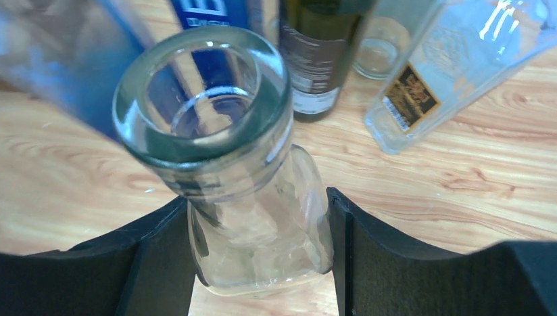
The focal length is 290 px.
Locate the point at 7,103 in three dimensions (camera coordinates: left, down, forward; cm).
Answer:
(35.1, -7.0, 37.2)

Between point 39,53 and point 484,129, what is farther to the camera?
point 484,129

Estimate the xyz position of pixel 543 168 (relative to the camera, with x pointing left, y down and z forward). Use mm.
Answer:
(-316, 13, 345)

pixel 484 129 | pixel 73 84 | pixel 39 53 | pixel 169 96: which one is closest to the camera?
pixel 169 96

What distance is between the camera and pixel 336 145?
0.355m

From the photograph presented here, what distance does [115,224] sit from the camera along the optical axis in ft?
1.079

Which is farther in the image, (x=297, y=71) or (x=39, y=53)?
(x=297, y=71)

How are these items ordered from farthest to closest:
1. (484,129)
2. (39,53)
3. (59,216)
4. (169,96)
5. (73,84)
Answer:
(484,129) → (59,216) → (73,84) → (39,53) → (169,96)

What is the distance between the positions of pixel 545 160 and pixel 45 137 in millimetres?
613

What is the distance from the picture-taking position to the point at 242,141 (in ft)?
0.216

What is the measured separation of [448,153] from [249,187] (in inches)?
13.54

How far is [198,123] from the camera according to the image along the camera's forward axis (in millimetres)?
101

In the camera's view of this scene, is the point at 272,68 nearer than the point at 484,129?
Yes

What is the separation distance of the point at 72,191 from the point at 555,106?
23.86 inches

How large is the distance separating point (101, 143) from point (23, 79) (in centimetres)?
23.8

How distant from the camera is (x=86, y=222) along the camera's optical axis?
1.081ft

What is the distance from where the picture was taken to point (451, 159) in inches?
13.73

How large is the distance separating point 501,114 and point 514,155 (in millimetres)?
54

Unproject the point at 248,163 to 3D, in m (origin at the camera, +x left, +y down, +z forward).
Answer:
(0.007, 0.001, 0.071)

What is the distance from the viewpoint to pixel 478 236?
12.74 inches

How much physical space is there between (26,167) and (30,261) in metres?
0.407

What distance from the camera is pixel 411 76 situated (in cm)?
24.0

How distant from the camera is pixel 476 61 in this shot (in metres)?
0.184
